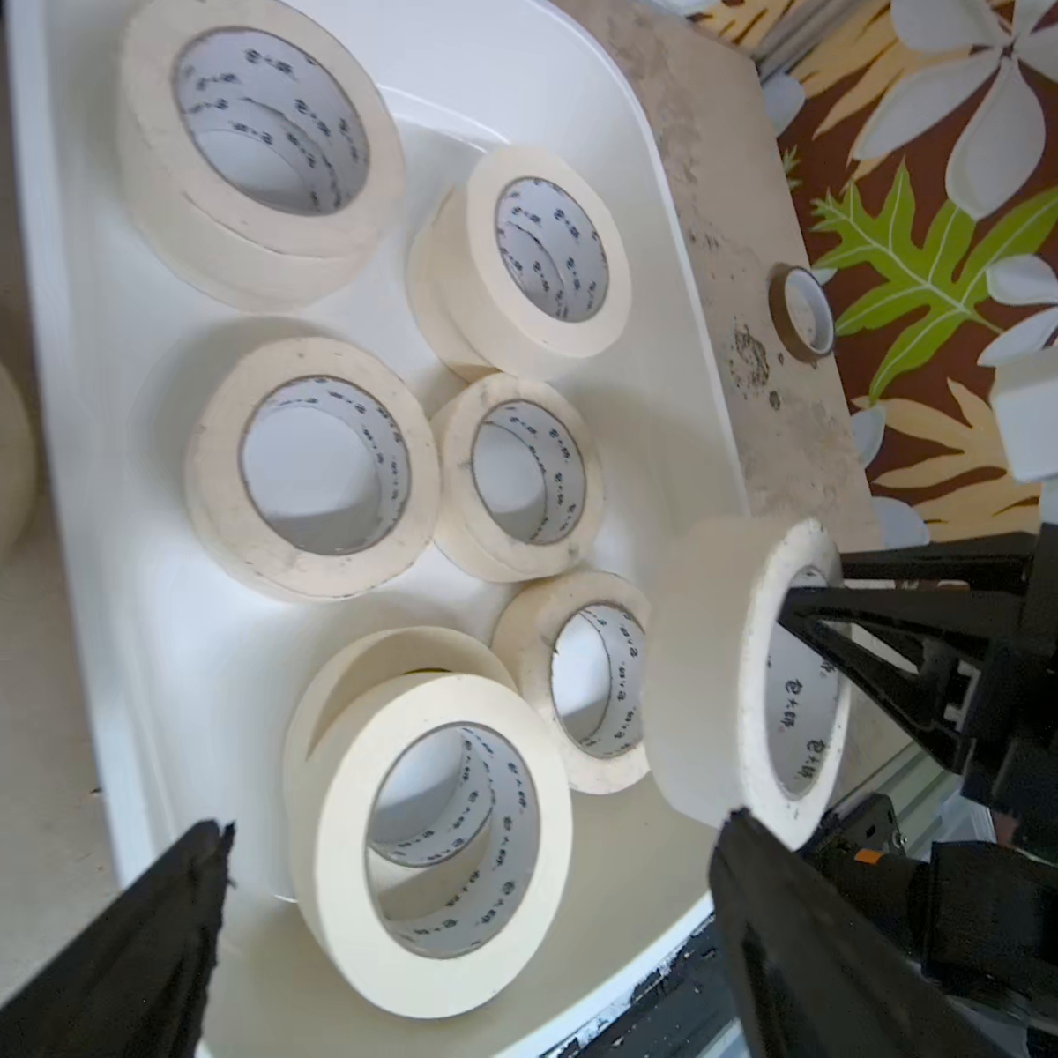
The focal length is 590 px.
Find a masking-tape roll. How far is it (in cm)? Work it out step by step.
Pixel: (517, 406)
Edge pixels: (516, 378), (522, 580)
Span in the image = sqrt((522 - 516)^2 + (580 - 378)^2) = 202 px
Actual span ≈ 10.9 cm
Distance = focal length * actual span / span in the image = 590 * 10.9 / 202 = 31.8 cm
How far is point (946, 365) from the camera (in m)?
0.628
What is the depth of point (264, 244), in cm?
23.5
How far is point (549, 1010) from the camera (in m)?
0.232
